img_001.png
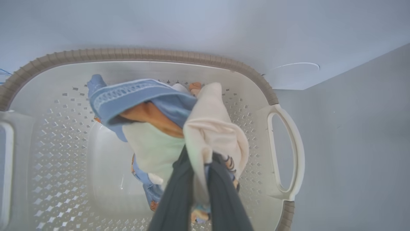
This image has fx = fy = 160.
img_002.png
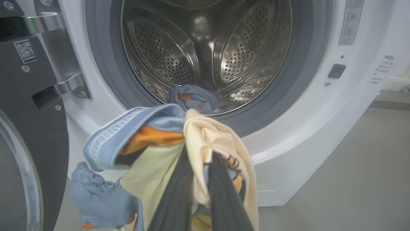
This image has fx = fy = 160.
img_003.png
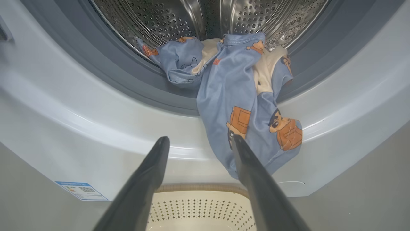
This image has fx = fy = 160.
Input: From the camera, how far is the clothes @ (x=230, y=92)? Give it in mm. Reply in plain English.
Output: Somewhere near 169 millimetres.
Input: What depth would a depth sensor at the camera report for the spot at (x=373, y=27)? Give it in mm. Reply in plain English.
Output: The camera is 133 millimetres from the spot at (x=373, y=27).
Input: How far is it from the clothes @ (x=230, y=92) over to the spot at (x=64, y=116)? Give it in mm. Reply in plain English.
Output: I'd say 203 millimetres.
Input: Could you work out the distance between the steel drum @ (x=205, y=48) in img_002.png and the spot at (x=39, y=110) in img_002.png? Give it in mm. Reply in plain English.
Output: It comes to 449 millimetres.
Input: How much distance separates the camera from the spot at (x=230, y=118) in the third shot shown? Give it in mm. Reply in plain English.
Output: Approximately 171 millimetres.
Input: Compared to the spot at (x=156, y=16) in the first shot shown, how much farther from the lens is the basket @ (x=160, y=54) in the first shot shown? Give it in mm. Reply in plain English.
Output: It's 46 millimetres deeper.
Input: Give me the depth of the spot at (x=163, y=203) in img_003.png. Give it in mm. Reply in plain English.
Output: Its depth is about 319 millimetres.
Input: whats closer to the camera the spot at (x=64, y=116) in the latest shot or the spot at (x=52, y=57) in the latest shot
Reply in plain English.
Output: That's the spot at (x=52, y=57) in the latest shot.
